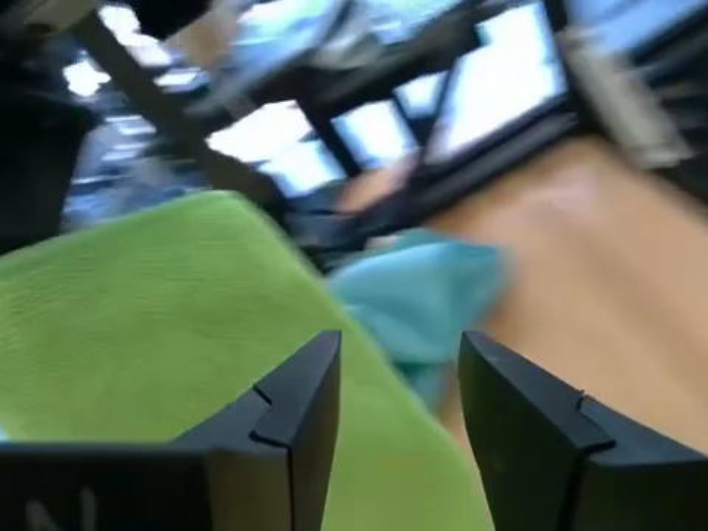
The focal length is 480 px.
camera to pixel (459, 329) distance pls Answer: Close to 382 millimetres.
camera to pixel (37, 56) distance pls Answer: Close to 145 millimetres.
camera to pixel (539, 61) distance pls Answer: Close to 485 millimetres.
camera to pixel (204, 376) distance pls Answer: Close to 167 millimetres.
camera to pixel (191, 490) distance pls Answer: Close to 34 millimetres.
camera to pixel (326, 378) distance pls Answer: Close to 78 millimetres.
